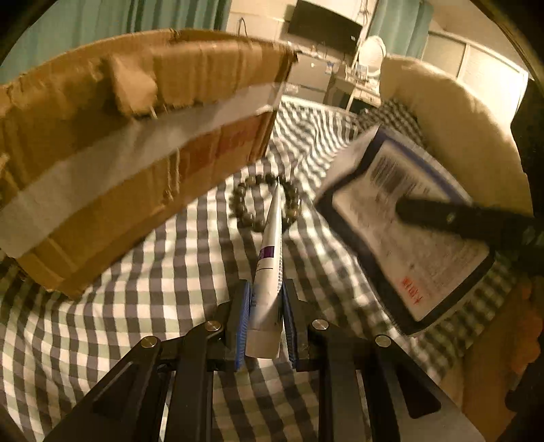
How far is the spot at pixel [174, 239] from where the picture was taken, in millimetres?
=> 158 millimetres
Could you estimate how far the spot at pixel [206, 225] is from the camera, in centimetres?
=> 17.5 centimetres
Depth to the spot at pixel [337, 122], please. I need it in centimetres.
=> 35.3 centimetres
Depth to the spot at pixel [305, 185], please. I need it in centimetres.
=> 23.3 centimetres
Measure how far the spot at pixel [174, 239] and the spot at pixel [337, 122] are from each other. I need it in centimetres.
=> 36.8 centimetres
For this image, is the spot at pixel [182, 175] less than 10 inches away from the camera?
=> yes
